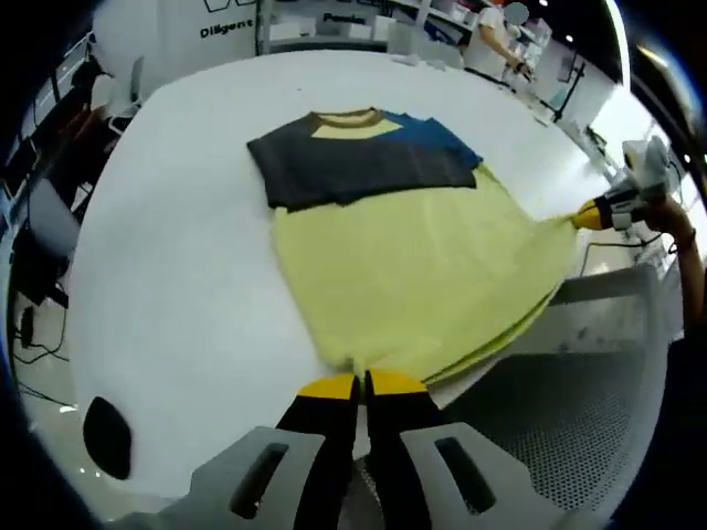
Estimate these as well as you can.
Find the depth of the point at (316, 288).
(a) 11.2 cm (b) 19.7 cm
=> b
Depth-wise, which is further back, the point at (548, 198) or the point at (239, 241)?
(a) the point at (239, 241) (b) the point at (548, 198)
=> b
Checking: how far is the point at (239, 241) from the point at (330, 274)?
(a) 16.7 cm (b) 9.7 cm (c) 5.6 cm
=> b
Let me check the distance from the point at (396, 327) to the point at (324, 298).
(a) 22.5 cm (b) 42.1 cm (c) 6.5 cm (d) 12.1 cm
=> c
